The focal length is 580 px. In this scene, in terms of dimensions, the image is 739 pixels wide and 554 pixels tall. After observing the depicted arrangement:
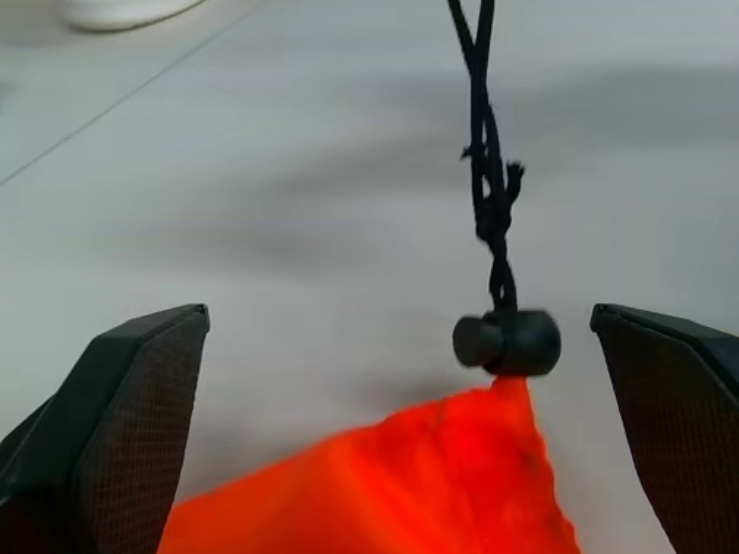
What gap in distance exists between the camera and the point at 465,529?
0.118 m

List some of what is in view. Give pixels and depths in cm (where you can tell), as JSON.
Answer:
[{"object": "small black toggle", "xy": [509, 343], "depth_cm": 11.5}, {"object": "dark cord", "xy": [484, 178]}]

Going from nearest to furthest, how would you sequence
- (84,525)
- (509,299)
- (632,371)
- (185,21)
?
(84,525) < (632,371) < (509,299) < (185,21)

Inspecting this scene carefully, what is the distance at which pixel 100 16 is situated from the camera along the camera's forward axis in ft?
1.353

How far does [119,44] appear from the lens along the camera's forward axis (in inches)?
15.99

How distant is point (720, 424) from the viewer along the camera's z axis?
0.070m

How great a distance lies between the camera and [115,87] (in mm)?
352

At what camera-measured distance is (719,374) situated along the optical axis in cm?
7.2

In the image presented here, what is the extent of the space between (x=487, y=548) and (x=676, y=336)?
6.2 cm

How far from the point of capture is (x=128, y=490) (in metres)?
0.065

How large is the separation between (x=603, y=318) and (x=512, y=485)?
0.044 meters

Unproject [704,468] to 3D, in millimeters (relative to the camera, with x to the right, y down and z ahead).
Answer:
(42, 24, 72)

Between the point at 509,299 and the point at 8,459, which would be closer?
the point at 8,459

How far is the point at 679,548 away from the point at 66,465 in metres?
0.077

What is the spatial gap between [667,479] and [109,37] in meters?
0.465

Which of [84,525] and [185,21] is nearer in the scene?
[84,525]

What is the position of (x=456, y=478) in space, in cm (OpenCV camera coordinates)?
(1.8, 4.3, 12.3)

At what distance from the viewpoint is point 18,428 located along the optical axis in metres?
0.062
